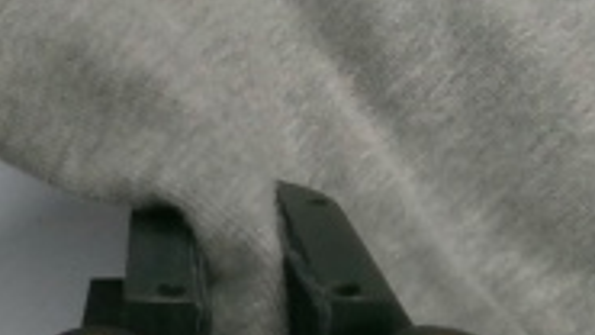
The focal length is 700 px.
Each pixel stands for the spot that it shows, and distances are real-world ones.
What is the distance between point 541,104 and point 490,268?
0.035 metres

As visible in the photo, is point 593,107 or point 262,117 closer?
point 262,117

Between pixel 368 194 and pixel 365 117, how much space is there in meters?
0.018

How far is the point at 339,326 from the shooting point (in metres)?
0.079

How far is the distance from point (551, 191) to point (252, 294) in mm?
90

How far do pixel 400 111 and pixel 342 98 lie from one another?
0.015 meters

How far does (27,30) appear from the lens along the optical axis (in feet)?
0.285

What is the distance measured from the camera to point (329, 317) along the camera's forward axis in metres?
0.079

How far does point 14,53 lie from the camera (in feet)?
0.282

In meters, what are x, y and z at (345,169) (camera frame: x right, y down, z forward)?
(0.008, 0.000, 0.125)

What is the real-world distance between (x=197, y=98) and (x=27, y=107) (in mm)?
23

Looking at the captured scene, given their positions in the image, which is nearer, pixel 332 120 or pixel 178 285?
pixel 178 285

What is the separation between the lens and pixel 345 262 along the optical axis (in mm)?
87

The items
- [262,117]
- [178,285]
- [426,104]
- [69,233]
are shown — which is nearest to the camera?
[178,285]

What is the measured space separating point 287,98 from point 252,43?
0.036 feet

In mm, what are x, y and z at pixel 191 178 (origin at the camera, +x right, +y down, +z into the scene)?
(-14, 2, 91)

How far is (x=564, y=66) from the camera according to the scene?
0.531 feet

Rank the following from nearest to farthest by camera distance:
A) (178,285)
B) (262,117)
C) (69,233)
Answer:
(178,285)
(262,117)
(69,233)

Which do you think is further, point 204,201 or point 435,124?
point 435,124

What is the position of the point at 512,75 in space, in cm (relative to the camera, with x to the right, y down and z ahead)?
(4.2, -1.8, 15.4)

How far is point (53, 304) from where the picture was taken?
0.542 ft

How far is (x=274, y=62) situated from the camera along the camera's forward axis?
0.119m

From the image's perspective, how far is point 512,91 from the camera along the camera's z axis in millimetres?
154
